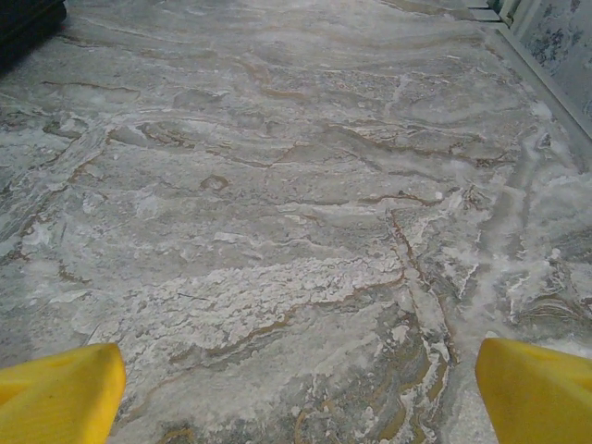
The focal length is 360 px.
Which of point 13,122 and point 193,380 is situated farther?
point 13,122

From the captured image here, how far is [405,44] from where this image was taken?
0.30m

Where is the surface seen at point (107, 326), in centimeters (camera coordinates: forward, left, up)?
(14.9, 7.9, -4.3)

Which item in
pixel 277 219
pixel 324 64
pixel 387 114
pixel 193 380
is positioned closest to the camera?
pixel 193 380

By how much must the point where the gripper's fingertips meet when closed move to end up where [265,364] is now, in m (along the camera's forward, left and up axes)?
(0.050, 0.013, -0.021)

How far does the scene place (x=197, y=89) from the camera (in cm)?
24.8

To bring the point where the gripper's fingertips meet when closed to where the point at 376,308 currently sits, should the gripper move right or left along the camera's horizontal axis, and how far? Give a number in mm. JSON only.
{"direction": "right", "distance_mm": 34}

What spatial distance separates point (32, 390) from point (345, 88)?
24.4 cm

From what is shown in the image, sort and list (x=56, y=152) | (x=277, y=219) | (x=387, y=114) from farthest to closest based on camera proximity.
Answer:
(x=387, y=114)
(x=56, y=152)
(x=277, y=219)

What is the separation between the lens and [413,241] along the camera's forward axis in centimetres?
18.2

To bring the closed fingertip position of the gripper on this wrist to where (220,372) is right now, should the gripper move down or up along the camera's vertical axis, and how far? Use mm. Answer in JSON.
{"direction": "down", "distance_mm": 23}

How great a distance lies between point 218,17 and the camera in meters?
0.31

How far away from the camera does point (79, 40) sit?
0.28 meters

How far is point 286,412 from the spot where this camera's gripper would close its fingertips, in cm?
5.3

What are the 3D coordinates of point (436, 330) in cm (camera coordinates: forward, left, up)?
(15.5, -6.0, -4.7)

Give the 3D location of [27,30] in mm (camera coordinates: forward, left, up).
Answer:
(254, 191, 136)

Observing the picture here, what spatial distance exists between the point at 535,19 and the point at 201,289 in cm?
45.2

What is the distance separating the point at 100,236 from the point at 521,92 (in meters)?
0.30

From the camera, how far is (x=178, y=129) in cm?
22.2

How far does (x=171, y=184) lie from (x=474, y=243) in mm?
162

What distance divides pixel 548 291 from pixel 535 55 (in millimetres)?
316

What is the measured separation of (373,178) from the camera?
207mm

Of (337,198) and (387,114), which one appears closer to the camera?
(337,198)

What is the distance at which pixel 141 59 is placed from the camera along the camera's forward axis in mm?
266

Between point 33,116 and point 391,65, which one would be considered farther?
point 391,65

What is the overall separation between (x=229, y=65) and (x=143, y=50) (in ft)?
0.23

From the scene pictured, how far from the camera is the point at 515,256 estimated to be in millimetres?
180
